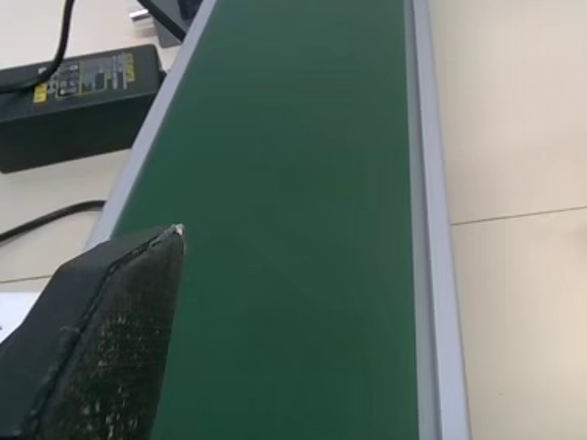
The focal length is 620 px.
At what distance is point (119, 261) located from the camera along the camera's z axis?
3.21 inches

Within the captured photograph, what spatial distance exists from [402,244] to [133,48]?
23.0 centimetres

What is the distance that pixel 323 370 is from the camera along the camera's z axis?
137 mm

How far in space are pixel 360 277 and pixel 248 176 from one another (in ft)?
0.173

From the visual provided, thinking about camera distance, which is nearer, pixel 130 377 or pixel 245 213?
pixel 130 377

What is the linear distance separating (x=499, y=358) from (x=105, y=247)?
160 millimetres

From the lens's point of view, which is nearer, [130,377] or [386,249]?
[130,377]

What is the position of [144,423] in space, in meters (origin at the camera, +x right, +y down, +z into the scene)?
(-0.019, 0.026, 0.083)

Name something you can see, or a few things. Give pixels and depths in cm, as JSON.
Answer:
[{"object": "long dark green conveyor", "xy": [299, 201], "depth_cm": 17.6}]

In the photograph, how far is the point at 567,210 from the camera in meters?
0.254

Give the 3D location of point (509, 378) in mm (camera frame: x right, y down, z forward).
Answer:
(72, 53, 202)

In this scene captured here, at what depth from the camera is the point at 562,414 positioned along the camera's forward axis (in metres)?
0.191

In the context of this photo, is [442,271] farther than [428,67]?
No

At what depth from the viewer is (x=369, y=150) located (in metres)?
0.189

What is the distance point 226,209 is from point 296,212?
0.020m

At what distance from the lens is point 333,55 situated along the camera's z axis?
0.231m

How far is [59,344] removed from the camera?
0.220ft

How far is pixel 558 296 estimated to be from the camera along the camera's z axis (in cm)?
22.4
